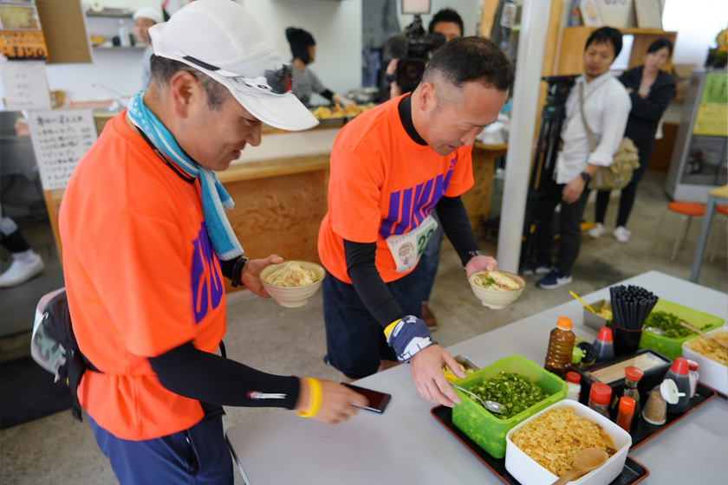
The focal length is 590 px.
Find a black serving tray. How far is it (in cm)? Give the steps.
Position in the image: (672, 418)
Opposite edges: (629, 449), (714, 390)
Size in pixels = √((714 - 629)² + (449 - 390)²) = 103 px
Real size ≈ 21.9 cm
Depth = focal length · real size / size in pixels = 590 · 21.9 / 103 = 125.4 cm
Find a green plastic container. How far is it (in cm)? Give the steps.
Position in the image: (486, 420)
Opposite edges: (463, 431), (547, 371)
Size in pixels = √((547 - 463)² + (431 - 371)²) = 103 px
Real size ≈ 21.0 cm
Depth = focal length · real size / size in pixels = 590 · 21.0 / 103 = 120.3 cm
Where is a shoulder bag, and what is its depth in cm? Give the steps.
Position in the image: (619, 162)
Opposite edges: (579, 84), (623, 187)
Size in pixels = √((623 - 579)² + (187 - 84)²) = 112 px
Real size ≈ 60.5 cm
Depth = focal length · real size / size in pixels = 590 · 60.5 / 112 = 318.7 cm
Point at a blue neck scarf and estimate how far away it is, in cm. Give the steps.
Position in the image: (191, 170)
Opposite edges: (134, 95), (242, 253)
Size in pixels = √((242 - 134)² + (253 - 95)²) = 191 px
Real size ≈ 35.5 cm
Depth = focal length · real size / size in pixels = 590 · 35.5 / 191 = 109.7 cm
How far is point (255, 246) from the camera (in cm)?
298.0
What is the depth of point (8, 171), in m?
3.097
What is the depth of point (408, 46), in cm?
286.5
